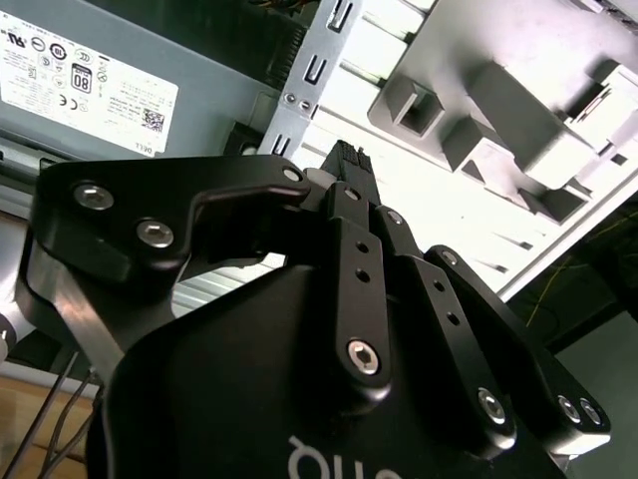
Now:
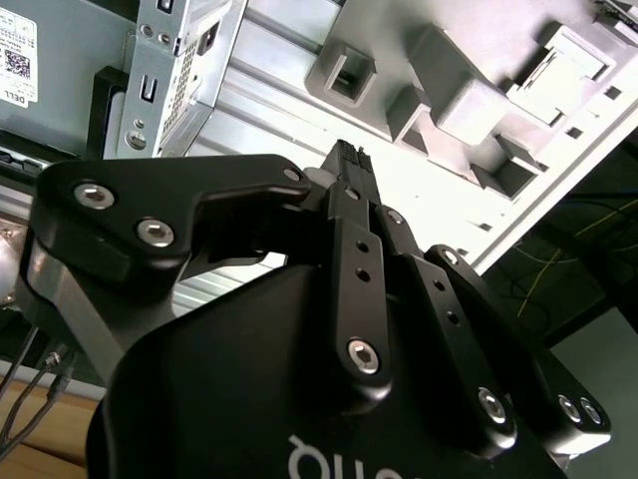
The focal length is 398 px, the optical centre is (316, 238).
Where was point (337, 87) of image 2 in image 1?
[404, 121]
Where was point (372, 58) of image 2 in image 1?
[434, 92]
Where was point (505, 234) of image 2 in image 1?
[545, 252]
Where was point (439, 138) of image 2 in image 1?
[491, 165]
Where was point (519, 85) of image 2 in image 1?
[573, 117]
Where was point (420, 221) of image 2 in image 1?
[464, 240]
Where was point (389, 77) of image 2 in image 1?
[449, 109]
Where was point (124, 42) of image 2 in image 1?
[255, 102]
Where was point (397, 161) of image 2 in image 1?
[448, 185]
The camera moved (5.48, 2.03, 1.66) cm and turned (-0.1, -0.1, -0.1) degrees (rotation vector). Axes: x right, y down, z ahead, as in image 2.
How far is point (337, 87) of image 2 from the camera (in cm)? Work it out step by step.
In image 1: (404, 121)
Lens distortion: small
With the camera's turn undone = (404, 121) rotated by (0.1, 0.1, 0.1) degrees = (405, 120)
Shift in x = 405 − 337 = 68 px
Pixels from centre = 405 − 316 = 89 px
Depth = (focal length × move right − pixels from centre × move ahead) / shift = (398 × 5.48 − 89 × 1.66) / 68 = (2181.04 − 147.74) / 68 = 2033.3 / 68 = 29.9 cm
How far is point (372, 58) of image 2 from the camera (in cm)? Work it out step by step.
In image 1: (434, 92)
Lens distortion: small
With the camera's turn undone = (434, 92) rotated by (0.1, 0.1, 0.1) degrees = (435, 91)
Shift in x = 435 − 372 = 63 px
Pixels from centre = 435 − 316 = 119 px
Depth = (focal length × move right − pixels from centre × move ahead) / shift = (398 × 5.48 − 119 × 1.66) / 63 = (2181.04 − 197.54) / 63 = 1983.5 / 63 = 31.5 cm
